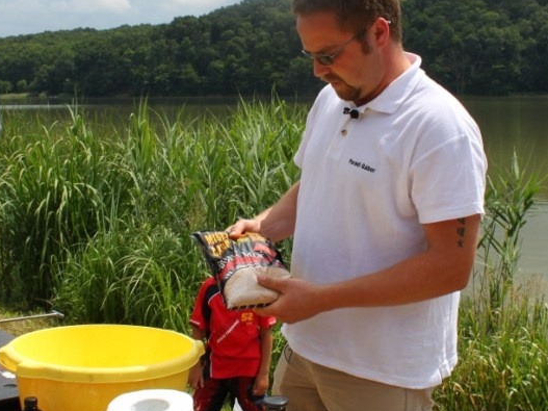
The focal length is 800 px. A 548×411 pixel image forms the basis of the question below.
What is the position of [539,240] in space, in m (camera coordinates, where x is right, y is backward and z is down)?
(3.99, -11.92, 0.53)

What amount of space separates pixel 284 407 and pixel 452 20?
4704 cm

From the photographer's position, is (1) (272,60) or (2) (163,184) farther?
(1) (272,60)

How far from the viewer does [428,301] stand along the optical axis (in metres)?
2.05

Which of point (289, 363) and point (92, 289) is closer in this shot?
point (289, 363)

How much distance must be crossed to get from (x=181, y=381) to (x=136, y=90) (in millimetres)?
19497

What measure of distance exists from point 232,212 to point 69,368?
183 inches

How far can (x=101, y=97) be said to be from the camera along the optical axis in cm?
1974

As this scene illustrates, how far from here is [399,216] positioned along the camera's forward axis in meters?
2.00

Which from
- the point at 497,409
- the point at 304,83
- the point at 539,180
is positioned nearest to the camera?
the point at 497,409

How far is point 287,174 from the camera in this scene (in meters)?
6.24

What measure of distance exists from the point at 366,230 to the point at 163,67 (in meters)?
23.9

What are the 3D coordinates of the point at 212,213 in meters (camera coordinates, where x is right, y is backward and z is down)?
(-0.48, -6.37, 0.06)

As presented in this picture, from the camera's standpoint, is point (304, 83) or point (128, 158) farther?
point (304, 83)

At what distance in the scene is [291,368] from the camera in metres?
2.34

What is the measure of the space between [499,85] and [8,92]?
1575 inches

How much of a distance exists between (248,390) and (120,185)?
369 centimetres

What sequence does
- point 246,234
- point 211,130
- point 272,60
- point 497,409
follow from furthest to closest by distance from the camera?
point 272,60 > point 211,130 > point 497,409 > point 246,234

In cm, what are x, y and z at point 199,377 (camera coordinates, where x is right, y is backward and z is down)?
(-34, -372, 78)

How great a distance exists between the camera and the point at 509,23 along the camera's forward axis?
5507 centimetres

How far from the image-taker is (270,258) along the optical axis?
2.10 m

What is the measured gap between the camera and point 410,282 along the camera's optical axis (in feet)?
6.18

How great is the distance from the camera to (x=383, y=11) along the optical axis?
1982 millimetres
